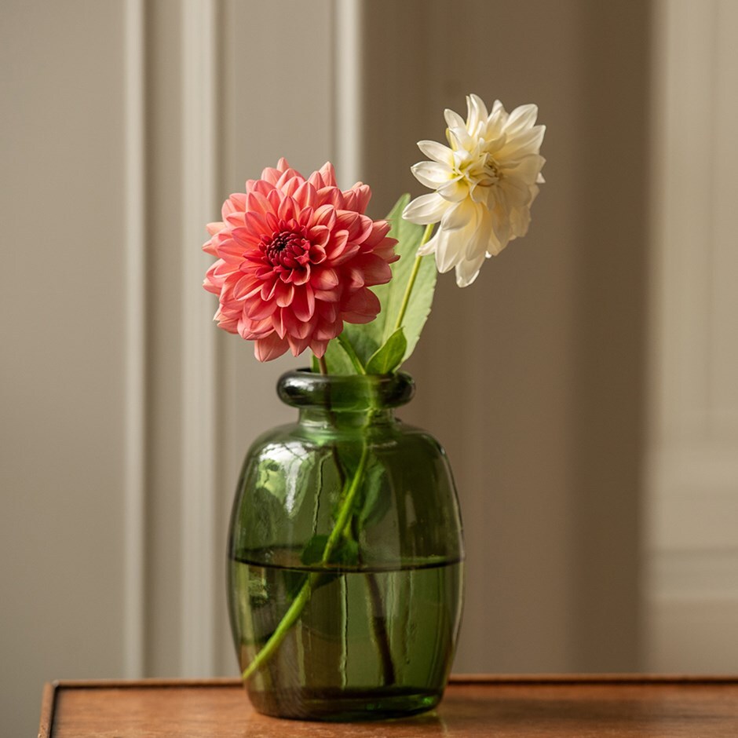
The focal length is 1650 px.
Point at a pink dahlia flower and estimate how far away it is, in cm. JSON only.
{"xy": [297, 261], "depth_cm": 87.9}
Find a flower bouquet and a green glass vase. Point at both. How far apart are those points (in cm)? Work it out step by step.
Flower bouquet: pixel (349, 448), depth ≈ 94.0 cm
Green glass vase: pixel (345, 555), depth ≈ 92.5 cm
Difference in the image plane ≈ 5.9 cm
Depth difference = 94.0 − 92.5 = 1.5 cm
Straight-line distance = √(difference in the image plane² + depth difference²) = √(5.9² + 1.5²) = 6.1 cm
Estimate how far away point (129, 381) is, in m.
1.159
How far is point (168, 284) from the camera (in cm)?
116.6
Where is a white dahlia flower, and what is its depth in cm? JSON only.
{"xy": [478, 184], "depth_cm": 90.0}
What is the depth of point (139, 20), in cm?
115.2
